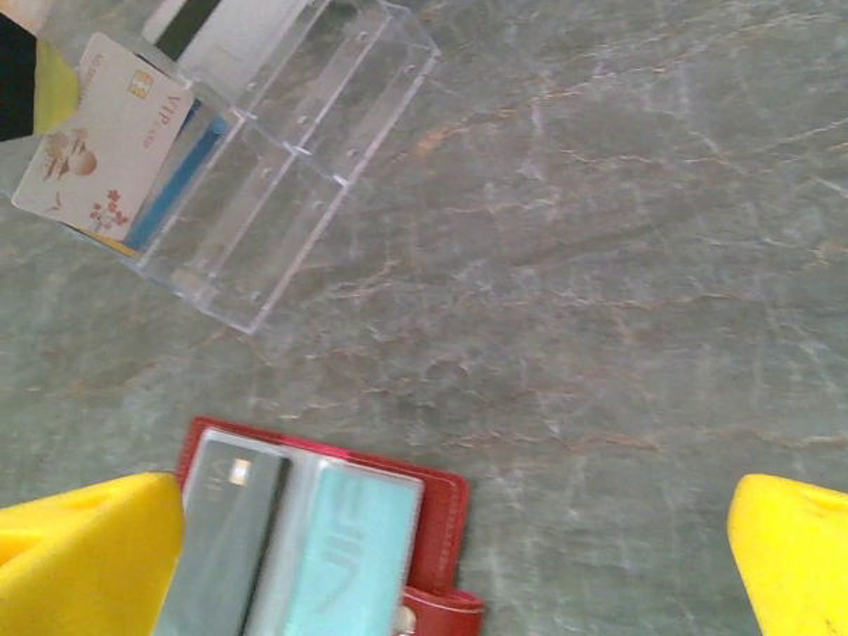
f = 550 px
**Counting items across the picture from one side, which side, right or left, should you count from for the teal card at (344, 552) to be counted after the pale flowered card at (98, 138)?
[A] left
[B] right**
A

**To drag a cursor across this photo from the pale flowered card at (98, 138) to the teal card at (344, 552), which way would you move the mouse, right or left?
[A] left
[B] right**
B

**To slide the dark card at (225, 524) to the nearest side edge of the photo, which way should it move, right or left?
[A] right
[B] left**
B

